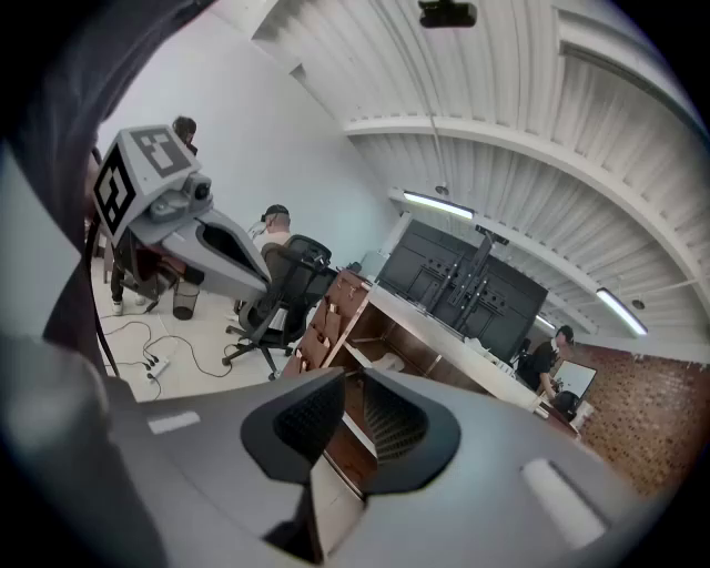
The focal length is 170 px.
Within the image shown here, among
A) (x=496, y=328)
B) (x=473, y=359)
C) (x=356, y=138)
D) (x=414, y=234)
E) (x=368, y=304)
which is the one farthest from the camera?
(x=356, y=138)

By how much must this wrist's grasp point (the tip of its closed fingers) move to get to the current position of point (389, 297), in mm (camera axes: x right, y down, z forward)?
(144, 6, 564)

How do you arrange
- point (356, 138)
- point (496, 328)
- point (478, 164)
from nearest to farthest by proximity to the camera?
1. point (496, 328)
2. point (478, 164)
3. point (356, 138)

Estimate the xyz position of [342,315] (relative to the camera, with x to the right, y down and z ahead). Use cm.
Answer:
(-6.8, 15.8, 81.2)

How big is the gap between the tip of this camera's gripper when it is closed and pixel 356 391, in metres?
0.99

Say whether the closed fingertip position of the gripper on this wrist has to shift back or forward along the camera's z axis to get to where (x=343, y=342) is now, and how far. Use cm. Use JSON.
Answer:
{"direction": "forward", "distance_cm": 65.4}

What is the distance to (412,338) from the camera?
98.3 centimetres

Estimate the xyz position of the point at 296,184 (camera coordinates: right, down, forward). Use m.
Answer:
(-0.800, -1.333, 2.005)

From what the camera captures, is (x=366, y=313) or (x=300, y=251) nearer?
(x=366, y=313)

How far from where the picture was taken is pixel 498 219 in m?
2.19

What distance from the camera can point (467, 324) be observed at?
3.358ft

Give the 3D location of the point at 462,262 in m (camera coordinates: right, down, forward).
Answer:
(0.755, -0.150, 1.075)

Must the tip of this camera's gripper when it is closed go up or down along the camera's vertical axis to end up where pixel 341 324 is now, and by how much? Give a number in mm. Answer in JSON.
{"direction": "down", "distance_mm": 148}

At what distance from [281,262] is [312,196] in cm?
178.3

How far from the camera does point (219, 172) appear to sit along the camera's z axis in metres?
1.29

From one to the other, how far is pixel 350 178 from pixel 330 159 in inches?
20.01

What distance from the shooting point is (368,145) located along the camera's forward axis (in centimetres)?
231.8

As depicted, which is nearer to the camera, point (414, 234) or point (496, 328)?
point (496, 328)

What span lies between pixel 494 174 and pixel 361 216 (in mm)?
2308

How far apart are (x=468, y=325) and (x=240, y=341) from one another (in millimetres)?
1845

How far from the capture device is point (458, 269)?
103.5 cm

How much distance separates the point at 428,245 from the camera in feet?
4.09

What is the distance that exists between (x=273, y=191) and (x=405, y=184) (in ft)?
7.97

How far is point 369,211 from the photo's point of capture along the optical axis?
3.27m

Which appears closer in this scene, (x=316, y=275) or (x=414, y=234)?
(x=316, y=275)

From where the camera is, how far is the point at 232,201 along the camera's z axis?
1542 mm

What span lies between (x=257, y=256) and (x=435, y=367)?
1029 mm
